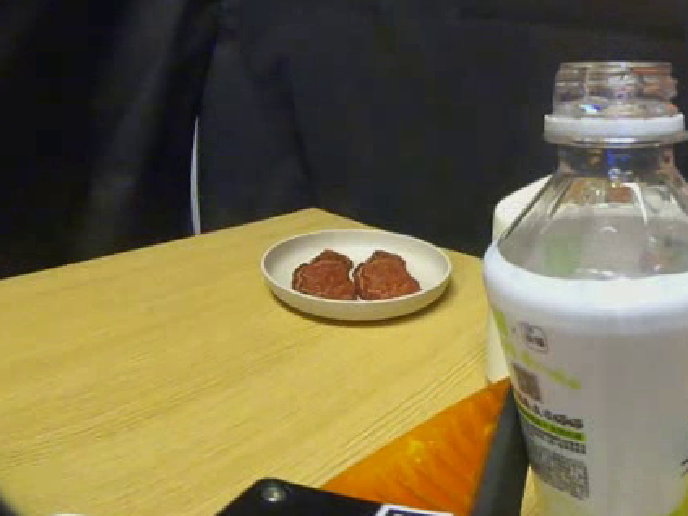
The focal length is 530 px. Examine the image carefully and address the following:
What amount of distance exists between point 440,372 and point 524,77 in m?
0.39

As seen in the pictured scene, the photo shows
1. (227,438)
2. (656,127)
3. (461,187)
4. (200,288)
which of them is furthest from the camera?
(461,187)

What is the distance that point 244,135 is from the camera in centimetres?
101.0

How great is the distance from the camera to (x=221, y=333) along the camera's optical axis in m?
0.45

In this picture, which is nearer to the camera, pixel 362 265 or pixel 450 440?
pixel 450 440

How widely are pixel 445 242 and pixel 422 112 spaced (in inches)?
7.73

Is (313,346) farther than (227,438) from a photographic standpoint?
Yes

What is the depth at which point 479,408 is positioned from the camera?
135mm

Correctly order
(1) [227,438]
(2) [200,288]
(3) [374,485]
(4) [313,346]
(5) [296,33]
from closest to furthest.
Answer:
(3) [374,485], (1) [227,438], (4) [313,346], (2) [200,288], (5) [296,33]

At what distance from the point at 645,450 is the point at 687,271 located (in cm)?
5.0

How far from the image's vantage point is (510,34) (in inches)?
21.01

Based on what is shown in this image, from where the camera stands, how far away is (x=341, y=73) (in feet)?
2.53

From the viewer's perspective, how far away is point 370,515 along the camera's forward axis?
89 mm

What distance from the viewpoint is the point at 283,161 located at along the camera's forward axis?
936 mm

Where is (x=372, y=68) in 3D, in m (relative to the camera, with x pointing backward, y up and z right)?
(-0.720, 0.299, 0.026)

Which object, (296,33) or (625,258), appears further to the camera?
(296,33)

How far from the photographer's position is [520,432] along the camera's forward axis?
0.13 metres

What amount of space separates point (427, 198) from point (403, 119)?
0.13 metres

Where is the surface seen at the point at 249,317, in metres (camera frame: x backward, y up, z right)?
(-0.469, -0.060, -0.088)

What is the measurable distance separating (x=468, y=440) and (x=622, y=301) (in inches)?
2.41

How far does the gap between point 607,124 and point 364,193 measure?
0.71m

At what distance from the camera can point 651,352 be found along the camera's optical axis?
82mm

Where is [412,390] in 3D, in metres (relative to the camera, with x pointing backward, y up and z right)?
(-0.359, -0.103, 0.040)
